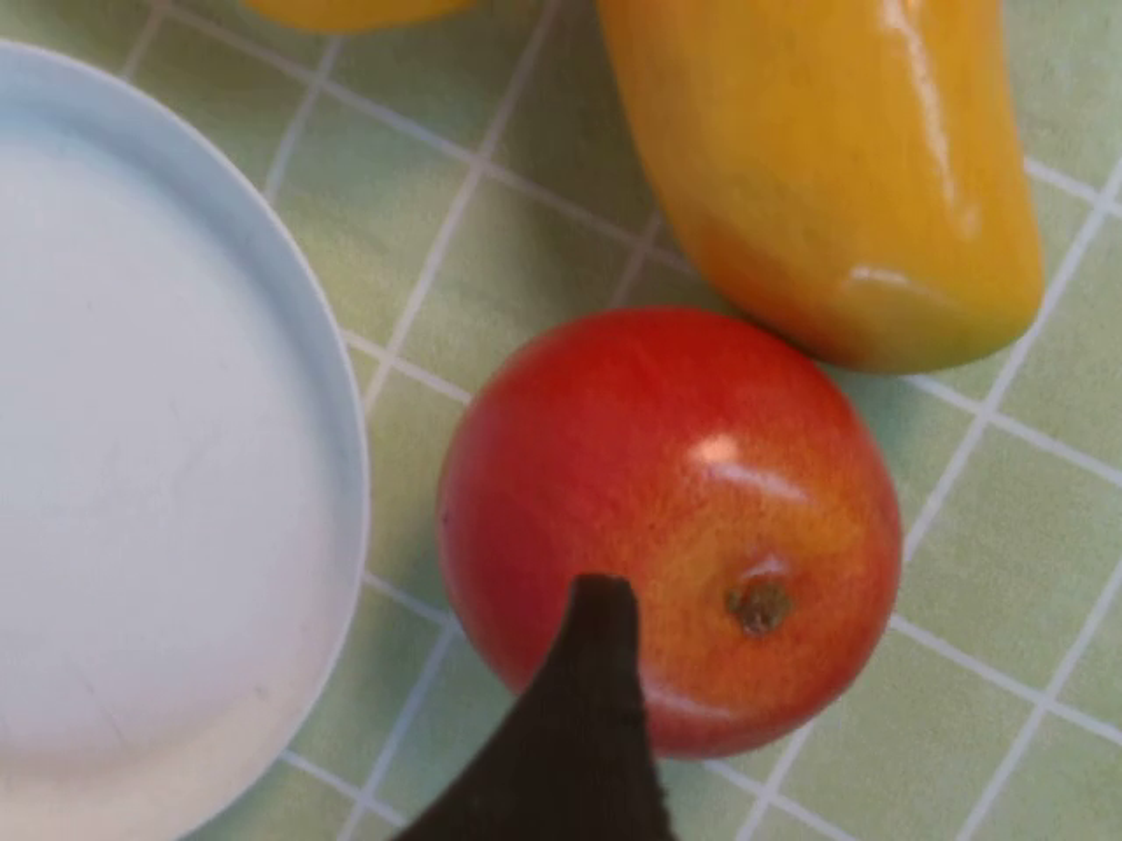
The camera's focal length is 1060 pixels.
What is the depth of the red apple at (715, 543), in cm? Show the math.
Actual span ≈ 7.9 cm
Edges: (458, 431), (886, 619)
Span in pixels = √((886 − 458)² + (619 − 431)²) = 467 px
Distance = focal length × actual span / span in pixels = 1060 × 7.9 / 467 = 17.9 cm
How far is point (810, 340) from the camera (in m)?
0.188
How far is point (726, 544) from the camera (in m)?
0.165
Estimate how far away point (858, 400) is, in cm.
22.6
